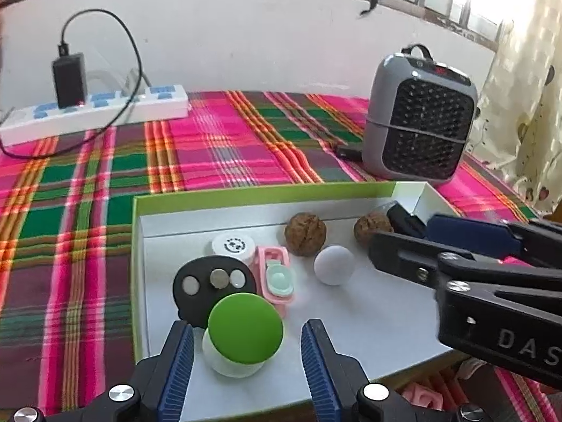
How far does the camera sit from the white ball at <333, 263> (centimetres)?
19.5 cm
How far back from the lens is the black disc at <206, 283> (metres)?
0.170 m
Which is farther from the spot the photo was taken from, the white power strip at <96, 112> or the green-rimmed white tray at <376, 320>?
the white power strip
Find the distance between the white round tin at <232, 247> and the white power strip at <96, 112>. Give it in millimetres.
279 mm
